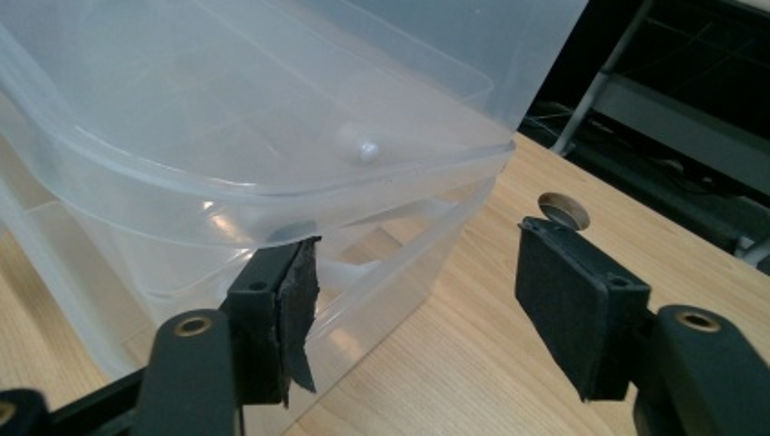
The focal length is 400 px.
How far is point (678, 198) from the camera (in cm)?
159.0
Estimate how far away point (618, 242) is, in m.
0.348
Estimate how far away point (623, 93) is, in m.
1.403
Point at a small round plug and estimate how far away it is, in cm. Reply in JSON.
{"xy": [563, 211], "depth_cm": 37.0}
